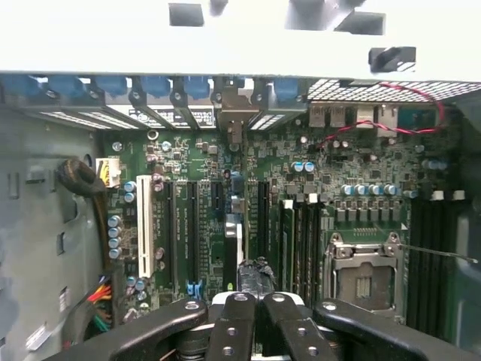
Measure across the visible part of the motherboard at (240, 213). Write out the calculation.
True size ≈ 28.1 cm
Edge pixels: (108, 211), (411, 217)
Size in the image = √((411 - 108)² + (217 - 211)²) = 303 px
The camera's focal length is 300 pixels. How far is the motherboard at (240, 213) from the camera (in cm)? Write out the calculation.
Depth = focal length × true size / size in the image = 300 × 28.1 / 303 = 27.8 cm
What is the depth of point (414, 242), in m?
0.280
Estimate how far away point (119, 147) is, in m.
0.260
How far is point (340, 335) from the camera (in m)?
0.095
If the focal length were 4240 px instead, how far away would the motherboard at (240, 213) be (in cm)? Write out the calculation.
Depth = focal length × true size / size in the image = 4240 × 28.1 / 303 = 393.2 cm
